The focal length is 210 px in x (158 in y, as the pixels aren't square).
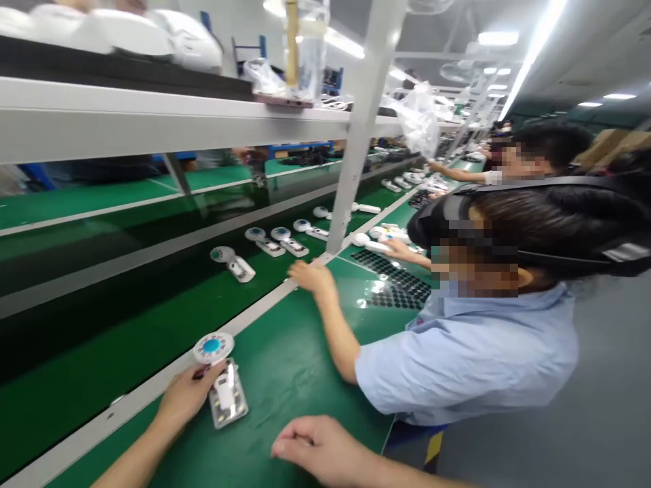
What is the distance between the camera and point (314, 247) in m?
0.849

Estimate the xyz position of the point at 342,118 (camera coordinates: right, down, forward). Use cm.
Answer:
(3.2, -32.1, 39.7)

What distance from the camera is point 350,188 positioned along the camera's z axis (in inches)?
20.92

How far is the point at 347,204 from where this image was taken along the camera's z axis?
56.7 centimetres

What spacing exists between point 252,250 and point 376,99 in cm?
72.8

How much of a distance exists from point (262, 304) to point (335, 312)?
8.16 inches

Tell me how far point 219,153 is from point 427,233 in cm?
169.6

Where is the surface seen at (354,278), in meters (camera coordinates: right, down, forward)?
(0.090, 0.143, 0.660)

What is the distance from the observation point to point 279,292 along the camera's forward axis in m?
0.587

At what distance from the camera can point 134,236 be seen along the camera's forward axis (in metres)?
1.181

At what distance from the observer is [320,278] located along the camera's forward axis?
1.639 ft

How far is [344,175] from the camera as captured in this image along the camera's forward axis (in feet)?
1.655

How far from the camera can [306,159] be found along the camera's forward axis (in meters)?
1.808

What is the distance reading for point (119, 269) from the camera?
680 millimetres

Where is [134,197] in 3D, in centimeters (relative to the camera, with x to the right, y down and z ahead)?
(-126.8, -41.3, 145.4)
